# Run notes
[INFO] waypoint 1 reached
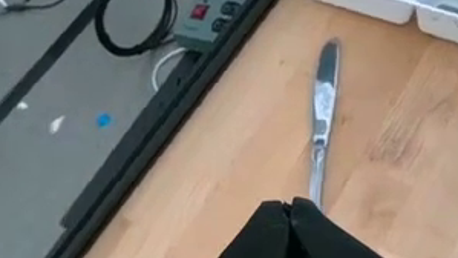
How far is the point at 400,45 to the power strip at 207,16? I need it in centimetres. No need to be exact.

46

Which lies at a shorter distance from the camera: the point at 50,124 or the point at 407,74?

point at 407,74

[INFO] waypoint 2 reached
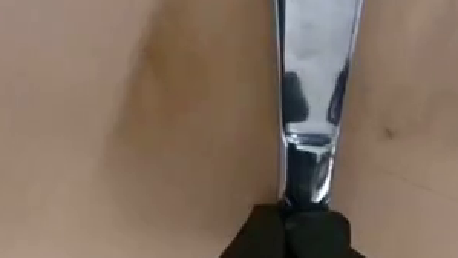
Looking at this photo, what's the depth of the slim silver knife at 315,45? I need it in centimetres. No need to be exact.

9

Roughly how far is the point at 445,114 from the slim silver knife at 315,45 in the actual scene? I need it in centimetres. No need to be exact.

3

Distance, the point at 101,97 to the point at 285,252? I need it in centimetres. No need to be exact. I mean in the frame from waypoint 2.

4

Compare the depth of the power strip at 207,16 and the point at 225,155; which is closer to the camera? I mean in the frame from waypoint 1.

point at 225,155

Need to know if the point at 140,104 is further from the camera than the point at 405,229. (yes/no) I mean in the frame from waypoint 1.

yes

